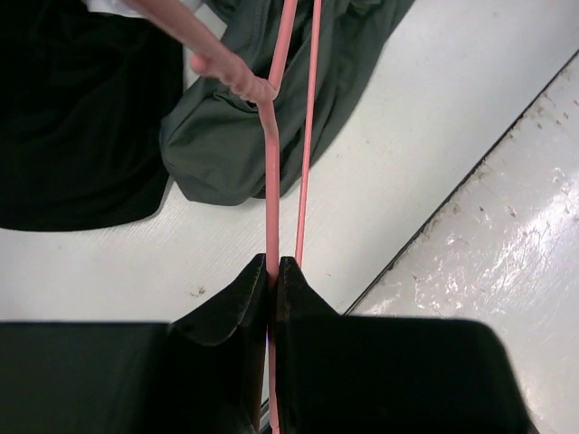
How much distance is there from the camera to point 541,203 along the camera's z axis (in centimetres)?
38.6

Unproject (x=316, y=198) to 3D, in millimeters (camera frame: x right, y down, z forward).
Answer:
(33, -26, 388)

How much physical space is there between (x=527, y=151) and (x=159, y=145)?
395 mm

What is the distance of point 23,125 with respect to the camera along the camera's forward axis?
1.098 ft

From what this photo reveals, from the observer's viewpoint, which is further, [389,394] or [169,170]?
[169,170]

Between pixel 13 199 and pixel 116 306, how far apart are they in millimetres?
153

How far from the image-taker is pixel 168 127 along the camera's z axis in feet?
1.00

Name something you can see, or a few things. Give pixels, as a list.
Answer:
- hanger [269,181]

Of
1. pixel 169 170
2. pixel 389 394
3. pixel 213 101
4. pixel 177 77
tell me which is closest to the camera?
pixel 389 394

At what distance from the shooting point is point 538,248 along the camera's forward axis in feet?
1.28

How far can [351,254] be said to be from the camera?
0.39 metres

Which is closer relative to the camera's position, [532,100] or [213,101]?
[213,101]

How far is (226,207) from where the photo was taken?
0.39m

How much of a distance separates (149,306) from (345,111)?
0.996 ft

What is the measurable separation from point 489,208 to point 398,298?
14.2cm

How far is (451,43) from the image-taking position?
37.6 centimetres

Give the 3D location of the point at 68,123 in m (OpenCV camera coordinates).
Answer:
(-0.208, -0.095, 0.335)

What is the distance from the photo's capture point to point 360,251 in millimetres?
392
